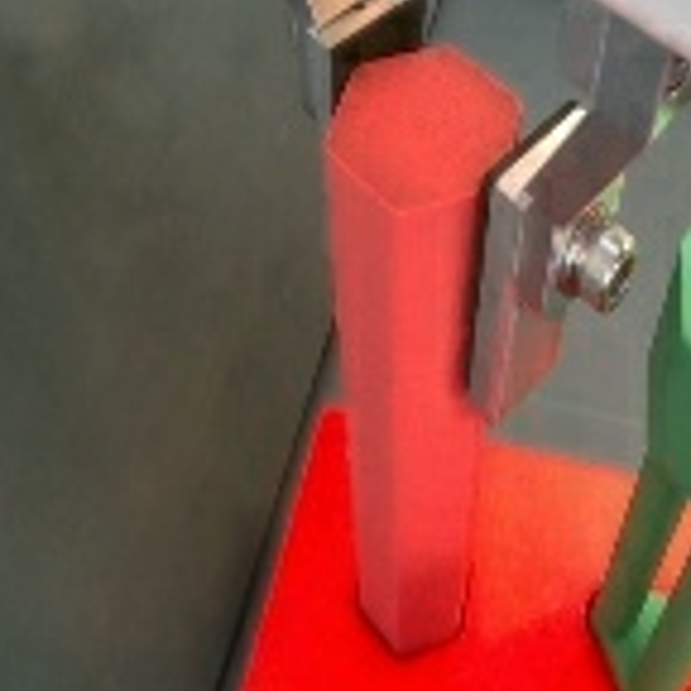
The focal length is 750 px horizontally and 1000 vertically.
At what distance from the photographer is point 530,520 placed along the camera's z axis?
0.221m

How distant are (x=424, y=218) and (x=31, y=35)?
18.9cm

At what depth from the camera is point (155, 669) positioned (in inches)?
9.02

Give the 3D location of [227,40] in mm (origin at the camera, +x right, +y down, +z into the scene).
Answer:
(-47, -91, 315)

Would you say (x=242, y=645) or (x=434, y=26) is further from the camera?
(x=434, y=26)

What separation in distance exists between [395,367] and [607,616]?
0.097 metres

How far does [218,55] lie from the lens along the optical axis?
1.017ft

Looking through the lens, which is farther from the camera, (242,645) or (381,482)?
(242,645)

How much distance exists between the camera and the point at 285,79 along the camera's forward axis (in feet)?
1.096

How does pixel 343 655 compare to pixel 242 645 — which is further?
pixel 242 645

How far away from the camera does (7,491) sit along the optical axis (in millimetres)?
212

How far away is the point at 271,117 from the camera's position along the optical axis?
1.060 ft

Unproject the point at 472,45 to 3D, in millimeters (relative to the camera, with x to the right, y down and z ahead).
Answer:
(72, -125, 433)

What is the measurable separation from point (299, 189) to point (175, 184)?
0.203ft

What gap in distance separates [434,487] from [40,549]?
0.397ft

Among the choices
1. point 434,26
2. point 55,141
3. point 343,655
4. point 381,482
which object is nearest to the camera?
point 381,482

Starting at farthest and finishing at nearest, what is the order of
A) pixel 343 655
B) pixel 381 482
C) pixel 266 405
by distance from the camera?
pixel 266 405
pixel 343 655
pixel 381 482

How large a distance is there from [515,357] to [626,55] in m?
0.043

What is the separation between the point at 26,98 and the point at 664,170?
0.940ft

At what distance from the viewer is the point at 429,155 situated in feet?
0.396

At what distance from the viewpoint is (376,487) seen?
16.3cm

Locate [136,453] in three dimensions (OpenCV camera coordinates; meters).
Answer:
(-0.067, 0.026, 0.243)

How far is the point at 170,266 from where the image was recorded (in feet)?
0.886
